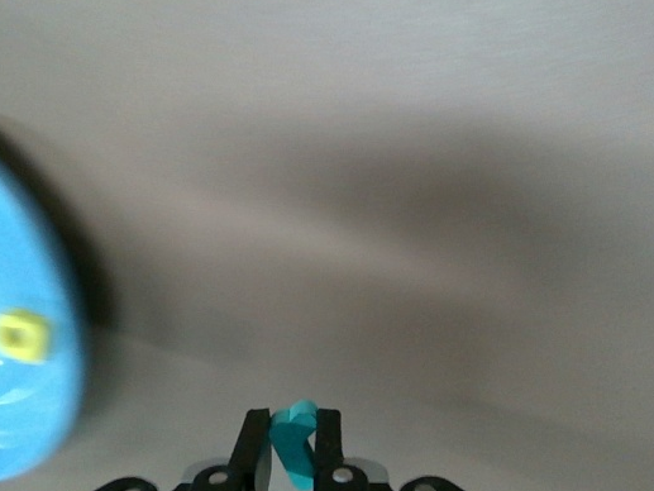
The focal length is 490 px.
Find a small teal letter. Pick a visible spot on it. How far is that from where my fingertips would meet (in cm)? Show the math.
Where the fingertips would meet: at (291, 437), depth ≈ 16.4 cm
Small teal letter: at (295, 444), depth ≈ 14.7 cm
Forward = object depth - fingertip depth = 14.7 - 16.4 = -1.7 cm
Right of the fingertips ≈ 0.2 cm
Down from the fingertips ≈ -0.4 cm
Straight-line distance = √(forward² + right² + down²) = √((-1.7)² + 0.2² + (-0.4)²) = 1.8 cm
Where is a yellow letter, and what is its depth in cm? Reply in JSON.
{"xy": [20, 334], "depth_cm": 22.7}
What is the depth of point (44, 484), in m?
0.28
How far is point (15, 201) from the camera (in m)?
0.19
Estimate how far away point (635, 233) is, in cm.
16.1
